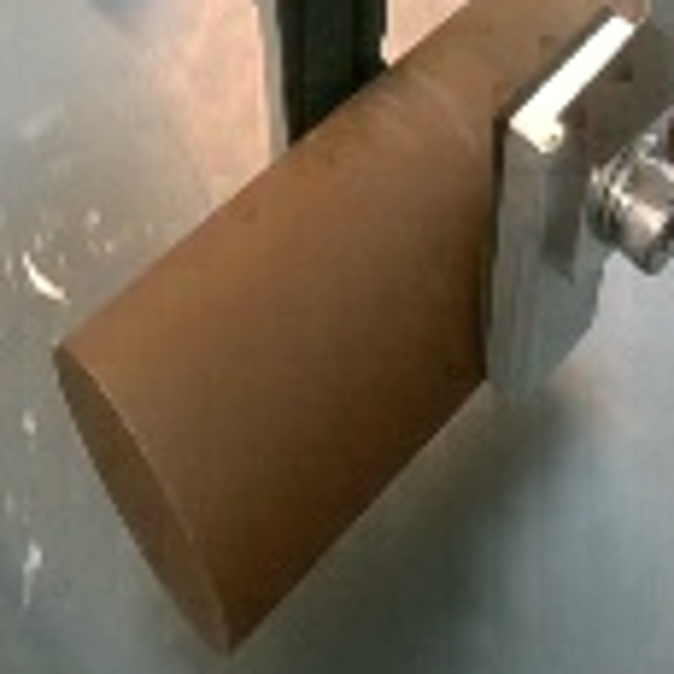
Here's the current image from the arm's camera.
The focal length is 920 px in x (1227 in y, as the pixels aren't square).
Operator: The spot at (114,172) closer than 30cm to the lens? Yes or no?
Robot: Yes
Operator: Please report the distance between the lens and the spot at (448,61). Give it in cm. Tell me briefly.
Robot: The spot at (448,61) sits about 13.9cm away.
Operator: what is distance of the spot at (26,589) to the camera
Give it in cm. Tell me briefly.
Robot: The depth is 17.0cm.
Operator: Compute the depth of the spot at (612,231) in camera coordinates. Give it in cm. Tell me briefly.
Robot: Somewhere near 11.5cm.
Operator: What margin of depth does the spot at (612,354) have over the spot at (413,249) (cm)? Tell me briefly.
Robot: About 6.6cm.
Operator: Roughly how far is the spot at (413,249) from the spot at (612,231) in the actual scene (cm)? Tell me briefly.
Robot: It comes to 2.7cm.
